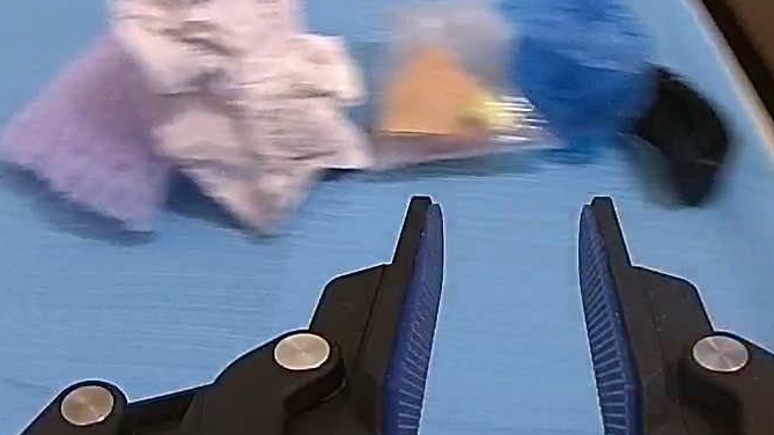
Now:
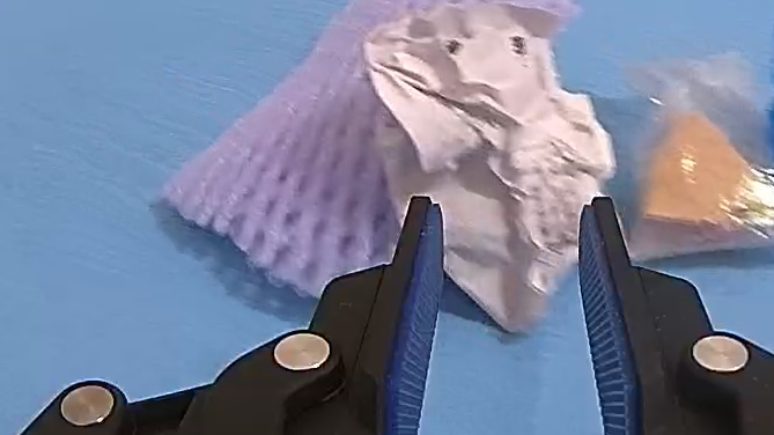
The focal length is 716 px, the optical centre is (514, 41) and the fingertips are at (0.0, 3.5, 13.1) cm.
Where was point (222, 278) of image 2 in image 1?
[42, 212]
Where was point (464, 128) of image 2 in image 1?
[193, 59]
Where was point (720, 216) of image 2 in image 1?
[453, 129]
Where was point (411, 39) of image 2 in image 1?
out of view
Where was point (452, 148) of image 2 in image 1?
[180, 75]
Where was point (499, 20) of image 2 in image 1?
out of view
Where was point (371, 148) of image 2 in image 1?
[140, 88]
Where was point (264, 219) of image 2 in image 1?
[64, 153]
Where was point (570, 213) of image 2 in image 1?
[308, 131]
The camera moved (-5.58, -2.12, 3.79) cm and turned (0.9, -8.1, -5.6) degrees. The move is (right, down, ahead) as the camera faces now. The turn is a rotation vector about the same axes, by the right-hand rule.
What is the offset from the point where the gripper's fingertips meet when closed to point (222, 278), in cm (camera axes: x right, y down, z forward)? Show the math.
In image 1: (42, 212)
Lens distortion: large, but it has little effect on this depth
With the camera's turn undone = (42, 212) rotated by (-0.9, 8.1, 5.6) degrees = (161, 171)
Parallax in y = 171 - 278 = -107 px
Pixels from centre = 171 - 41 = 130 px
Depth = (focal length * move down - pixels from centre * move ahead) / parallax = (716 * (-2.12) - 130 * 3.79) / (-107) = (-1517.92 - 492.7) / (-107) = -2010.62 / (-107) = 18.8 cm
Right of the camera ~ -8.5 cm
Down from the camera ~ 6.9 cm
Offset = (right, down, depth) - fingertips = (-8.5, 6.9, 18.8) - (0.0, 3.5, 13.1) = (-8.5, 3.4, 5.7) cm
Between the fingers? no
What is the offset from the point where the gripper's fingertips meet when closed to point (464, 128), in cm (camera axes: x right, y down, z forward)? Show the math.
In image 1: (193, 59)
Lens distortion: too large to triangulate
Estimated depth ~ 18.0 cm
Right of the camera = (x - centre x) * depth / focal length = (464 - 514) * 18.0 / 716 = -1.3 cm
Down from the camera = (y - centre y) * depth / focal length = (128 - 41) * 18.0 / 716 = 2.2 cm
Offset = (right, down, depth) - fingertips = (-1.3, 2.2, 18.0) - (0.0, 3.5, 13.1) = (-1.3, -1.3, 4.9) cm
Between the fingers? no
